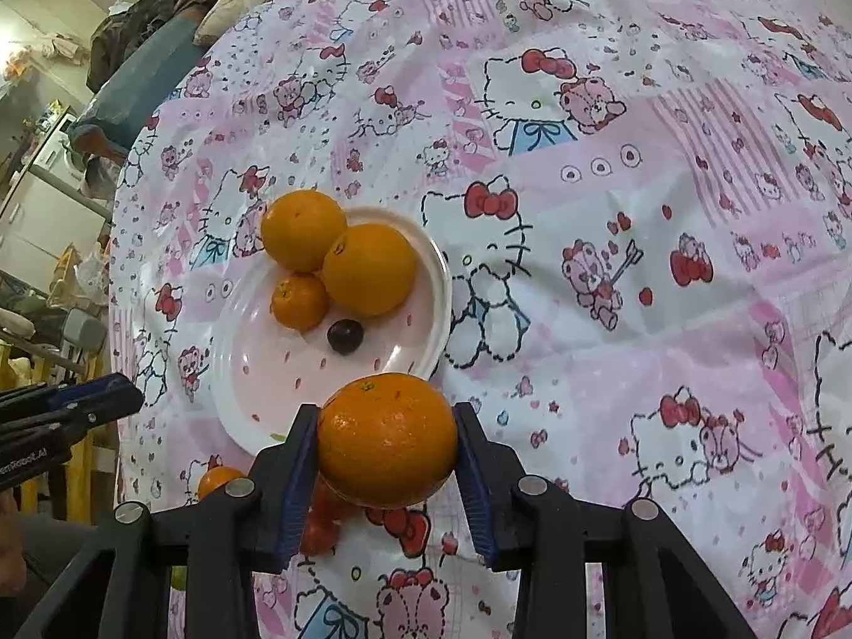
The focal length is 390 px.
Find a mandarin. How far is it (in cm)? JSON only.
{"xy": [368, 271], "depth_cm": 23.4}
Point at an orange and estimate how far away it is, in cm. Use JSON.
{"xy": [385, 430], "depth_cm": 9.7}
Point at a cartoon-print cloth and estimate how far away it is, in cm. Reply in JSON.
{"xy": [646, 156], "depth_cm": 19.0}
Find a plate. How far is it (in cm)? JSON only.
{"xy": [267, 368], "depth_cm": 29.3}
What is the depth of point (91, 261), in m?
1.60
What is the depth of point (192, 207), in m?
0.41
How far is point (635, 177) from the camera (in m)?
0.19
